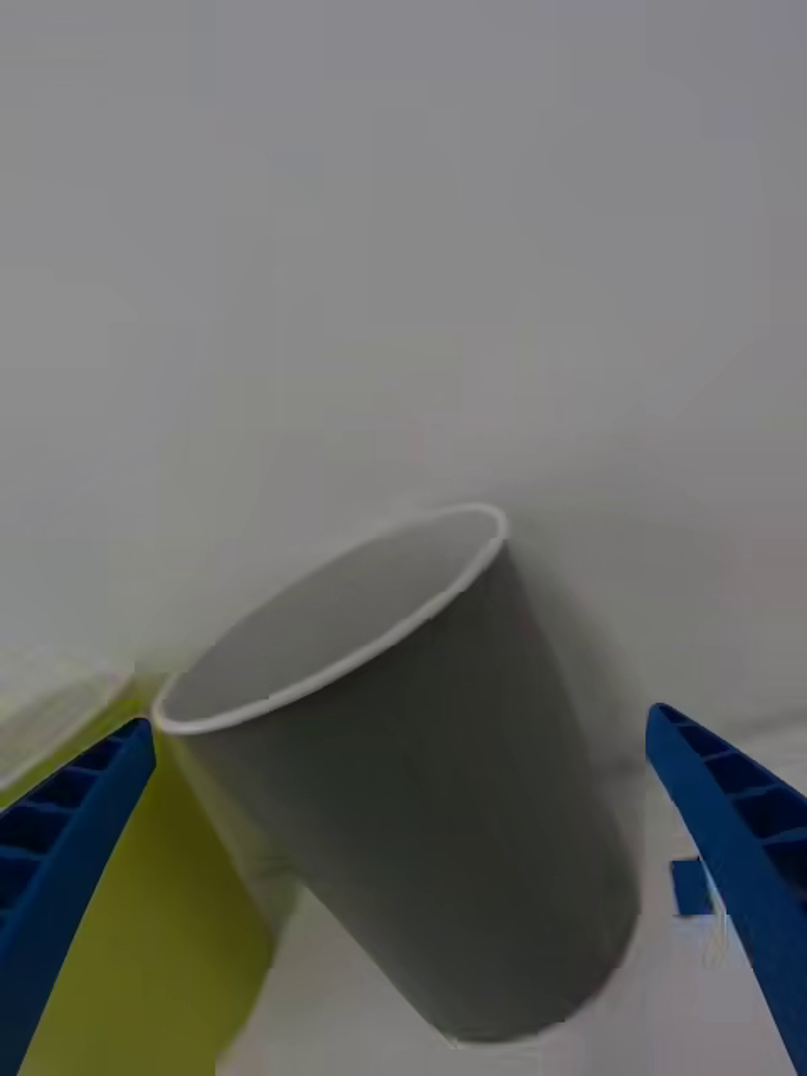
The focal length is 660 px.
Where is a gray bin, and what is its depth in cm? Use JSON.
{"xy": [412, 737], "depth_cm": 27.0}
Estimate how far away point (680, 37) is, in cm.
32.9
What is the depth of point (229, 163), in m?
0.393
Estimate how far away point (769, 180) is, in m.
0.341
